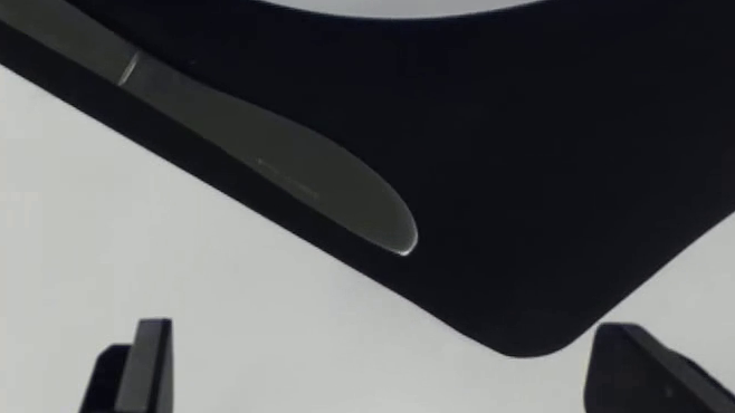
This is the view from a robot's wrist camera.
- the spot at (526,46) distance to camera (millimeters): 219
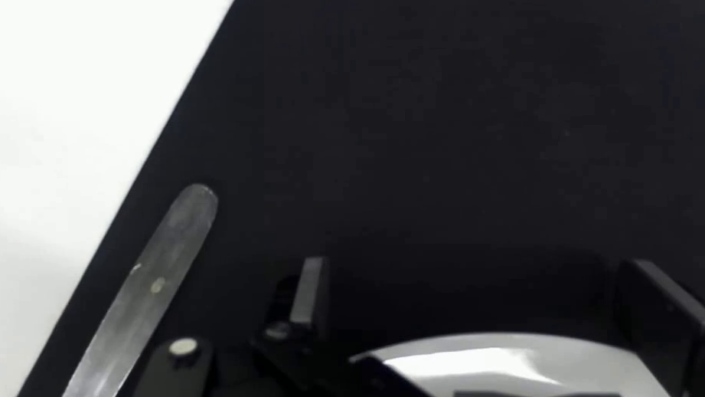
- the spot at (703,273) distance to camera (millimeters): 158
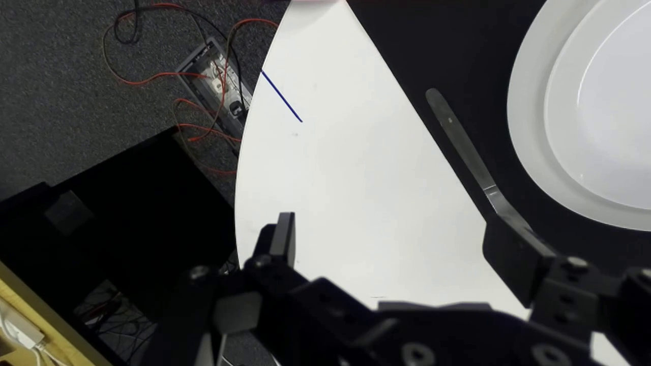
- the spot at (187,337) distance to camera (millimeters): 82
